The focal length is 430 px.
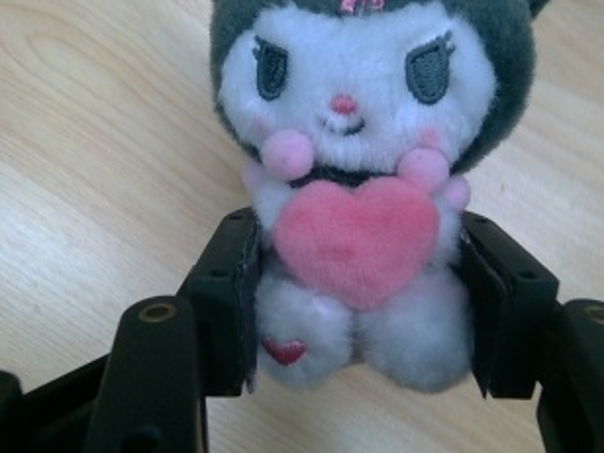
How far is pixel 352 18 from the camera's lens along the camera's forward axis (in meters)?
0.066

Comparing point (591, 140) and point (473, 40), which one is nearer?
point (473, 40)

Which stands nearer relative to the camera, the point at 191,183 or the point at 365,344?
the point at 365,344

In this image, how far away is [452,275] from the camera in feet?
0.279

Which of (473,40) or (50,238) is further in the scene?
(50,238)

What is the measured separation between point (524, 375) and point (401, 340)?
0.023 m

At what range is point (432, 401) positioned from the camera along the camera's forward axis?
0.171 m

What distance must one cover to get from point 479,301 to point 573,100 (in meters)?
0.152

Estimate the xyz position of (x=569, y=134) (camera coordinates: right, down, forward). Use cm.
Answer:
(11.8, -4.1, 18.2)

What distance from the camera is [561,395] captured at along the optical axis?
2.53 inches

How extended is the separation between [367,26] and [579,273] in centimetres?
16.5

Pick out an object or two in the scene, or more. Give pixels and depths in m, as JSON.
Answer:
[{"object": "plush toy", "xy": [355, 177], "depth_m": 0.071}]

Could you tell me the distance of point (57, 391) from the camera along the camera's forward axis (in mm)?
65

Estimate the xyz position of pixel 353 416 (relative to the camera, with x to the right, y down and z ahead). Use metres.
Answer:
(0.021, 0.076, 0.170)

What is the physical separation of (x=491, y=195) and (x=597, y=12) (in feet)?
0.328

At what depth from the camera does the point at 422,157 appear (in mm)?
68

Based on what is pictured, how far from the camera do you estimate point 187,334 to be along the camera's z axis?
65mm

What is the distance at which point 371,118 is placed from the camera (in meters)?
0.067
